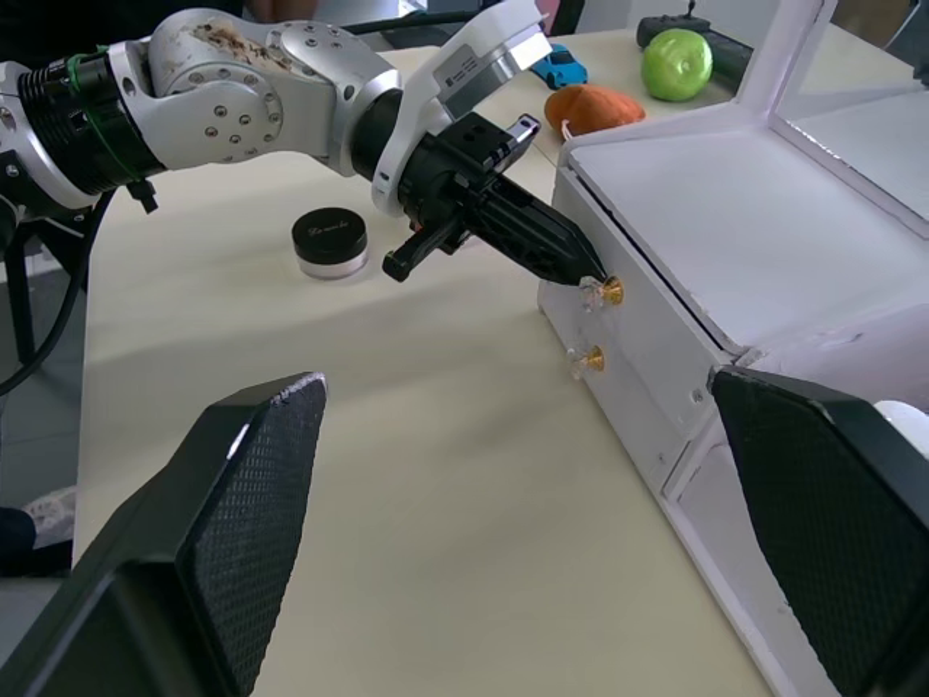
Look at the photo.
1. distance camera the round compact
Use cm. Digits only.
39.9
2. How far should the jaws open to grab the round compact (cm)? Digits only.
5.0
